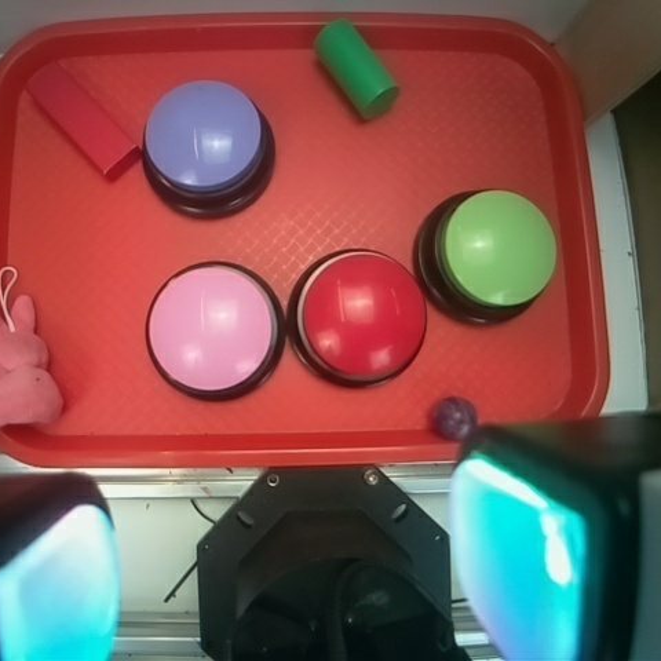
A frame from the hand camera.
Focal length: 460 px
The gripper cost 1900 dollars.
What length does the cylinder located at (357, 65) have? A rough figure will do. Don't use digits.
Seven centimetres
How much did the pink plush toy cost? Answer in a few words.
Can't tell from the photo.
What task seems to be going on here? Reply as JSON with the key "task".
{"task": "a robot gripper is positioned over a tray, perhaps to press buttons or pick up objects"}
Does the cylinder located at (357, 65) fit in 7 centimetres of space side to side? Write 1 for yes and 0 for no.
1
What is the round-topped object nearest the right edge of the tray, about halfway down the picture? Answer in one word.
Button
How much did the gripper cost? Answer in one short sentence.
The gripper cost 1900 dollars.
